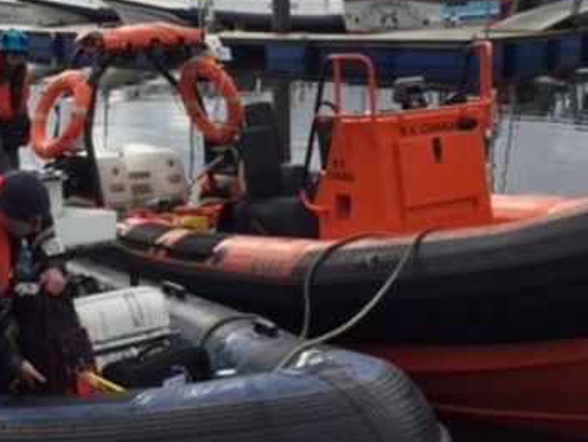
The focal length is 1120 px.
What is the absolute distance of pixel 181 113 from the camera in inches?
794

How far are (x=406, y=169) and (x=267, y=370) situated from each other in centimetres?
243

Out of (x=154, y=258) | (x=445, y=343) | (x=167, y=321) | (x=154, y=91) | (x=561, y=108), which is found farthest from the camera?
(x=154, y=91)

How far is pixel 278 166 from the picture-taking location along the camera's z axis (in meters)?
7.65

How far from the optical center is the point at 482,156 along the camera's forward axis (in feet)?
22.5

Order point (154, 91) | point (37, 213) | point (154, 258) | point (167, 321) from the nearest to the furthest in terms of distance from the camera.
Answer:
point (37, 213) < point (167, 321) < point (154, 258) < point (154, 91)

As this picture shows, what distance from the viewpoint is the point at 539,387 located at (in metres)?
5.90

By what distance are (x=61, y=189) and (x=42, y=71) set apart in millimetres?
21336

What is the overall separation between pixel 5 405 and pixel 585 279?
289cm

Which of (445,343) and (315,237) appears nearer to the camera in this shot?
(445,343)

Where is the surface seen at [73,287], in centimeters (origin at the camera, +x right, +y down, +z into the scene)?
(-105, 32, 530)

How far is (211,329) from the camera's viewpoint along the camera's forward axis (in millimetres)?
5051

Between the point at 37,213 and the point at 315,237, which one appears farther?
the point at 315,237

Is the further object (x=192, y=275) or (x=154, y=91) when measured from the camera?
(x=154, y=91)

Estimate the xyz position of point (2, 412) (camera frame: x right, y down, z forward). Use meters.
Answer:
(-1.02, 0.67, 3.85)

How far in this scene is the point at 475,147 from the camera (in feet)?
22.4

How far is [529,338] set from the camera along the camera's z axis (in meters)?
5.75

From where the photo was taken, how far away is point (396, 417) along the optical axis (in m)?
3.91

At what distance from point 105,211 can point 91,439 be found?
3.15 meters

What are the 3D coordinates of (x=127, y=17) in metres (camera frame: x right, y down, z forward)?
(-4.70, -5.75, 31.44)

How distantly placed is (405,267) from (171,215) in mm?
2415

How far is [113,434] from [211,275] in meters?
3.10

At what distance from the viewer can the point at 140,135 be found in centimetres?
1740
